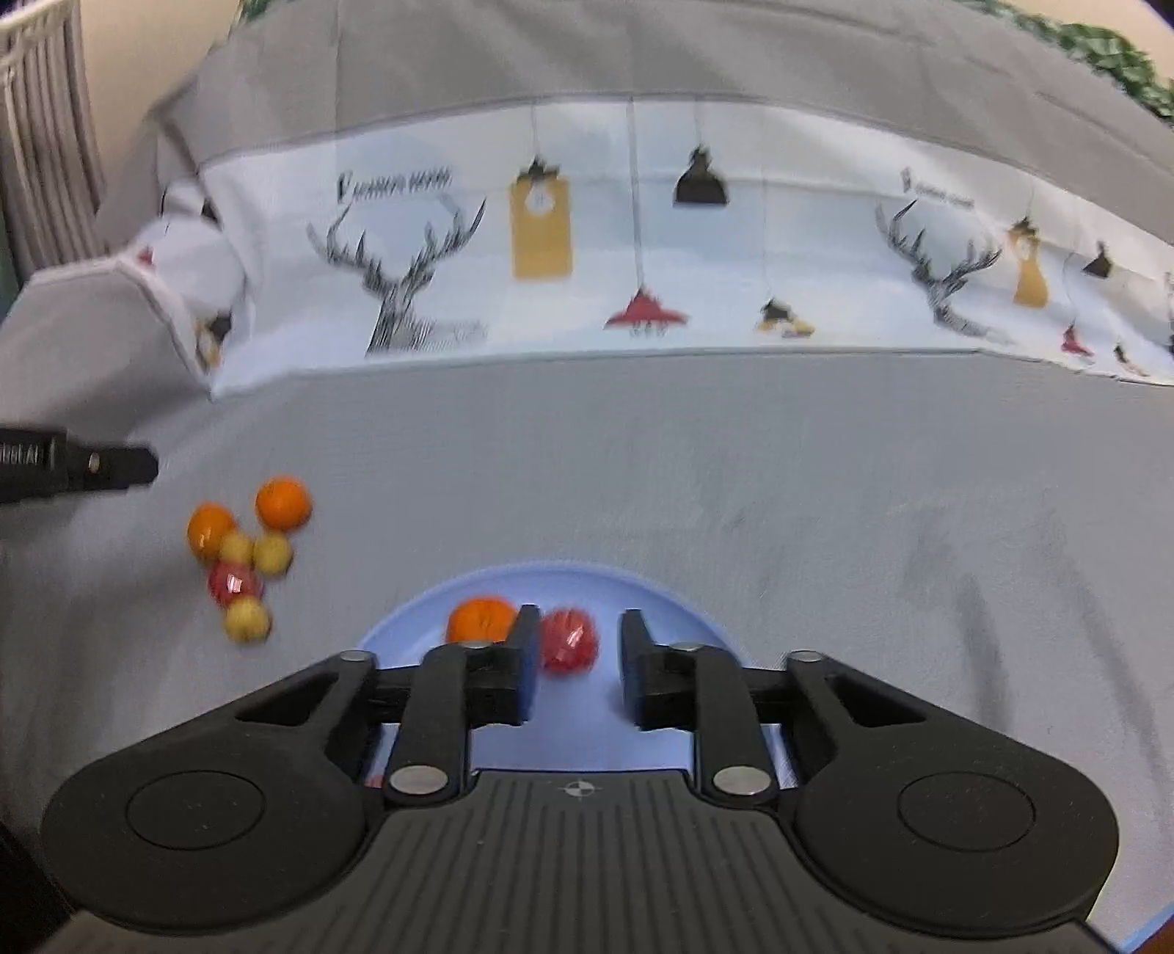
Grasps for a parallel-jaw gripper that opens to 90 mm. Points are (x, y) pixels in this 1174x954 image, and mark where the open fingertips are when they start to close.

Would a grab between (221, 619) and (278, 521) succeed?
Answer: No

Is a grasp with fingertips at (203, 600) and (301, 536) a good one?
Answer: Yes

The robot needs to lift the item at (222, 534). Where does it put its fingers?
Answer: [[201, 600], [302, 535]]

